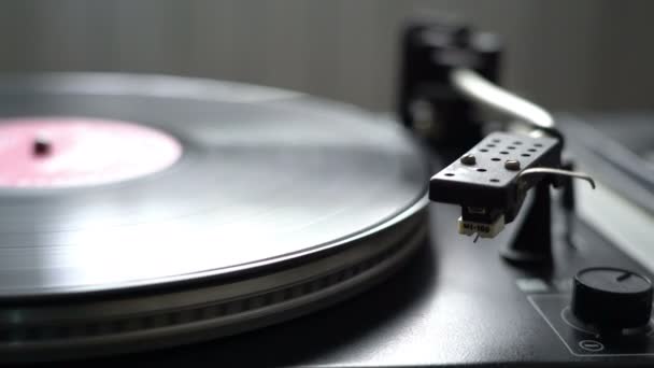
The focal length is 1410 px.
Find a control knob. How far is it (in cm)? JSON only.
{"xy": [611, 298], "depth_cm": 40.6}
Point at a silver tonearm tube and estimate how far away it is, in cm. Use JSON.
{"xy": [500, 99], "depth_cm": 51.1}
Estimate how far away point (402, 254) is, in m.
0.448
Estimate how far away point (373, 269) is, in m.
0.432
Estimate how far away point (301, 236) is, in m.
0.422
